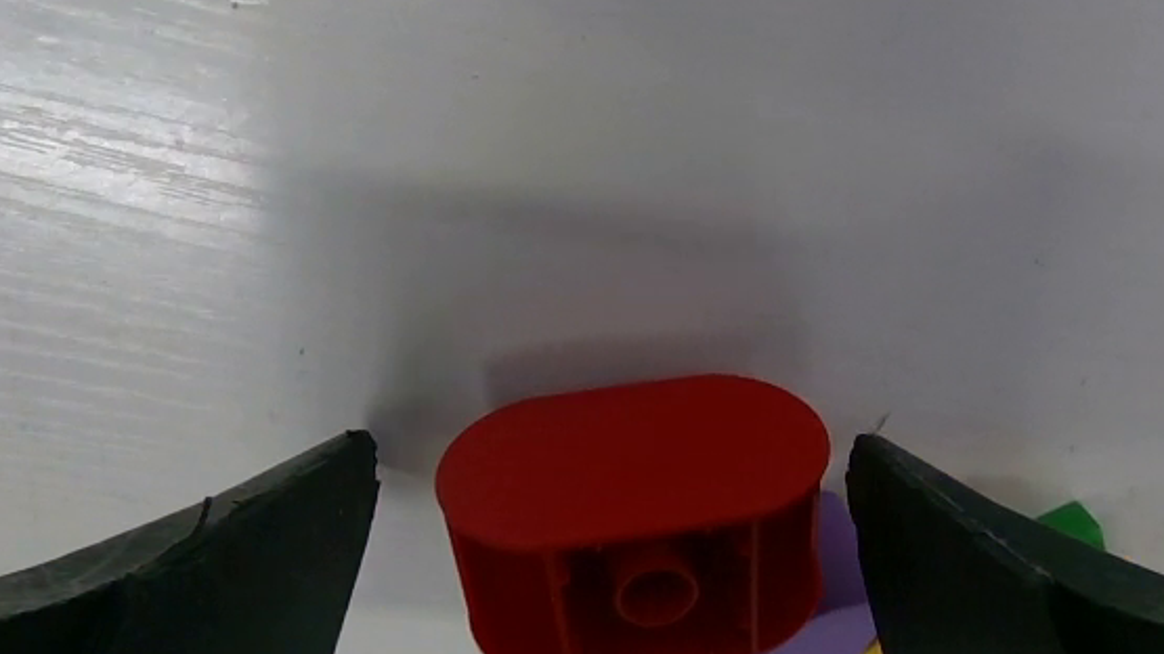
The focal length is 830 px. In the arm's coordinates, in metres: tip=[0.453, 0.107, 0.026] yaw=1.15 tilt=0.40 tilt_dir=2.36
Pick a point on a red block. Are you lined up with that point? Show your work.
Red block: pixel (632, 522)
Going straight down, the gripper lands at: (607, 452)
Gap right in the picture ~ -0.001 m
Gap up in the picture ~ 0.009 m (measured parallel to the ground, though from here the point appears below the landing spot)
Picture right, in the arm's axes = (cos(yaw), sin(yaw)) = (cos(1.15), sin(1.15)) = (0.408, 0.913)
Picture up, in the arm's axes = (-sin(yaw), cos(yaw)) = (-0.913, 0.408)
Move = gap right * picture right + gap up * picture up = -0.001 * (0.408, 0.913) + 0.009 * (-0.913, 0.408) = (-0.009, 0.003) m
New position = tip + move = (0.453, 0.107) + (-0.009, 0.003) = (0.444, 0.110) m
Length of the move = sqrt((-0.009)**2 + 0.003**2) = 0.009 m
Lined up (within 0.02 m)? 0.009 < 0.02, so yes
